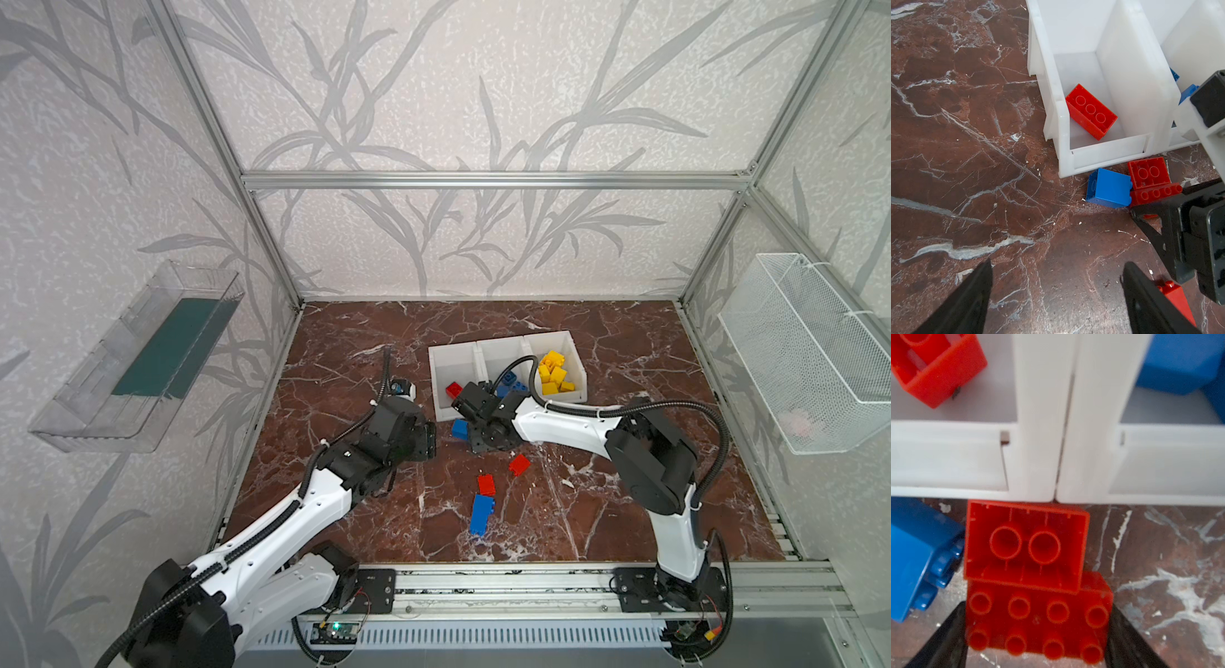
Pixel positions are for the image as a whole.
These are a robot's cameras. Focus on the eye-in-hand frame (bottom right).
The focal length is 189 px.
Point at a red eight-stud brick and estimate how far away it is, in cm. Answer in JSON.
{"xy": [1038, 623], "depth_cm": 8.3}
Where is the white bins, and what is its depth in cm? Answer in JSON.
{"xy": [917, 461], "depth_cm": 5.7}
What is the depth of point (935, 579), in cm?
7.6
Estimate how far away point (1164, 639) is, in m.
0.103
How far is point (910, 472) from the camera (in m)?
0.060
